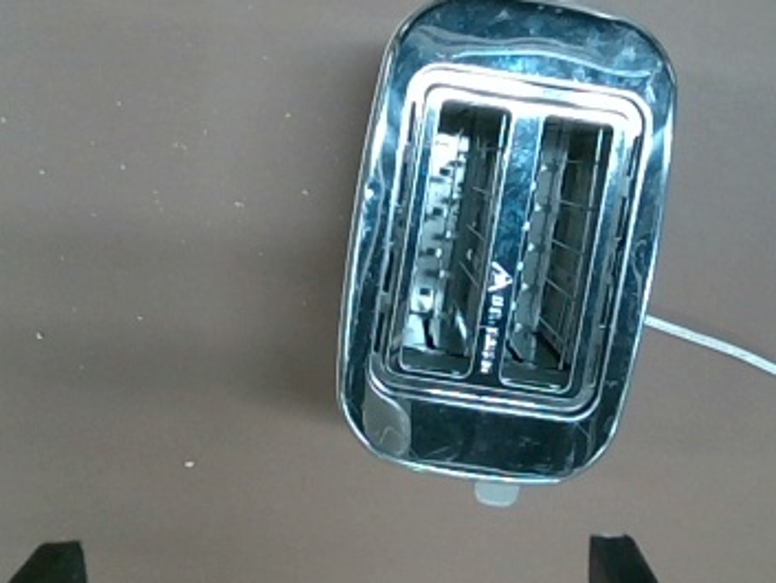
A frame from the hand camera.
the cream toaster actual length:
9.6 in
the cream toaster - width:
5.9 in
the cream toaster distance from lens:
16.9 in
